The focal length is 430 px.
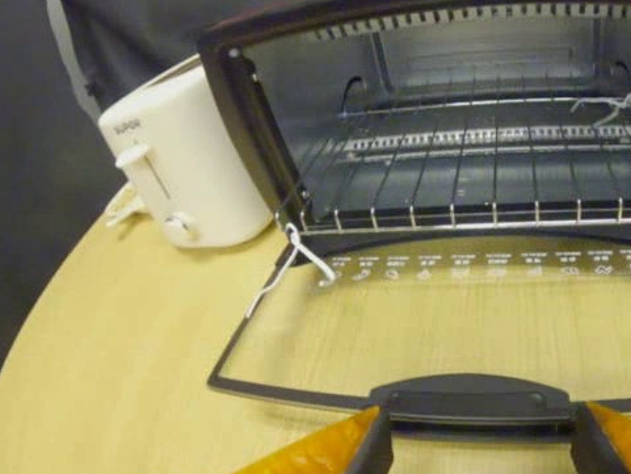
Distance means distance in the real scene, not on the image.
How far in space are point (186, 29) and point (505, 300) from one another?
680 millimetres

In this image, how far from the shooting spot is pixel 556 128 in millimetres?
274

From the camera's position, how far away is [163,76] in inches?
13.91

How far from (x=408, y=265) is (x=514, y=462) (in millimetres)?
159

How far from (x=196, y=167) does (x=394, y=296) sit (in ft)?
0.590

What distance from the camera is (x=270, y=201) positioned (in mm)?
281

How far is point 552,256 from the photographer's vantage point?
0.236 meters

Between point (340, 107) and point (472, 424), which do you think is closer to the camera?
point (472, 424)

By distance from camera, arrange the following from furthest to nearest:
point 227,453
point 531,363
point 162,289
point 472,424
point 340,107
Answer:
1. point 162,289
2. point 340,107
3. point 227,453
4. point 531,363
5. point 472,424

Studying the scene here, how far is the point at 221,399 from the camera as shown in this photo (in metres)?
0.260

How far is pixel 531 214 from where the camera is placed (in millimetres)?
215

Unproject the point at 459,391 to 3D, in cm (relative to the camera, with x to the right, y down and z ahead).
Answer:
(5.4, 7.2, 15.5)

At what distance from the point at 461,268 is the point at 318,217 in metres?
0.101

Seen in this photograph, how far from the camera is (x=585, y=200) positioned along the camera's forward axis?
206 millimetres

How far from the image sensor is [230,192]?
331 millimetres

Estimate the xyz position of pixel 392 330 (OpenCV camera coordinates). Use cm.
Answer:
(4.4, 6.3, 24.6)

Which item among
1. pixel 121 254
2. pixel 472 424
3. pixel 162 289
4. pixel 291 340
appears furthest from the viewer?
pixel 121 254

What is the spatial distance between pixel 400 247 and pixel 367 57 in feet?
0.735

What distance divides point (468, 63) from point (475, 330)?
301 millimetres

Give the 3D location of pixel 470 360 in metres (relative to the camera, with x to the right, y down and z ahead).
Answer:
(0.079, 0.076, 0.209)

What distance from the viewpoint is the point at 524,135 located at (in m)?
0.282
